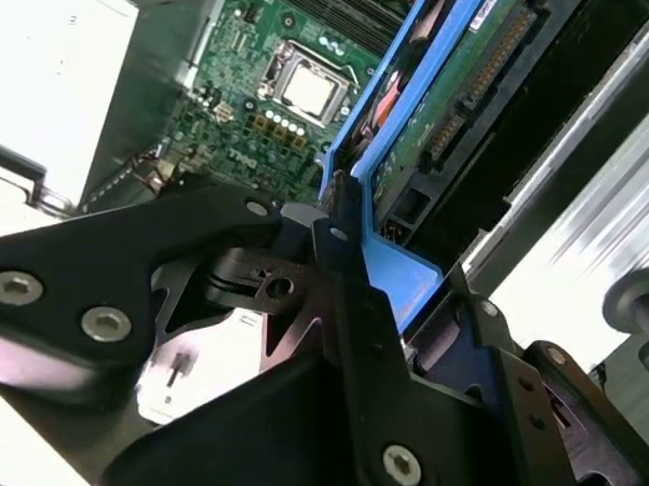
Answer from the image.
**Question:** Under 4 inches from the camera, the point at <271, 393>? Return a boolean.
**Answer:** true

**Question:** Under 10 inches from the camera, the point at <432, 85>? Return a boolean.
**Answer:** true

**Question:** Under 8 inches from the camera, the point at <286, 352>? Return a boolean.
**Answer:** true

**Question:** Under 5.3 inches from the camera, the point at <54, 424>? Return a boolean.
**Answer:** true

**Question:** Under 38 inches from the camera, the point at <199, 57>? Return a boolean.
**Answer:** true

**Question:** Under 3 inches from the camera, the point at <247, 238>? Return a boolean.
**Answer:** false

